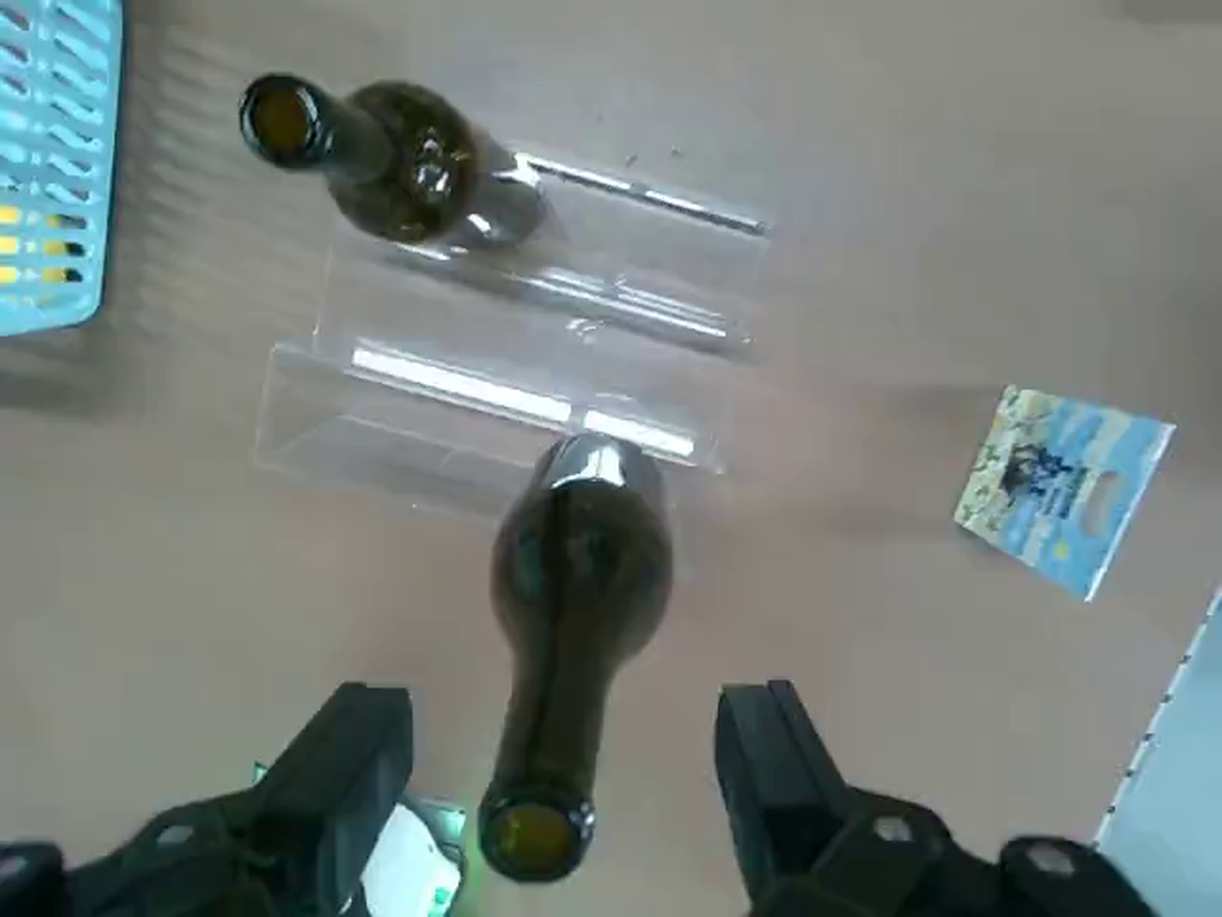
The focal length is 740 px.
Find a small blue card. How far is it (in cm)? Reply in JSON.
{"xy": [1058, 490], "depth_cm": 51.0}
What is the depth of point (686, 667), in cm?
65.1
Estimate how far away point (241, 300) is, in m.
0.584
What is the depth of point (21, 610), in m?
0.649
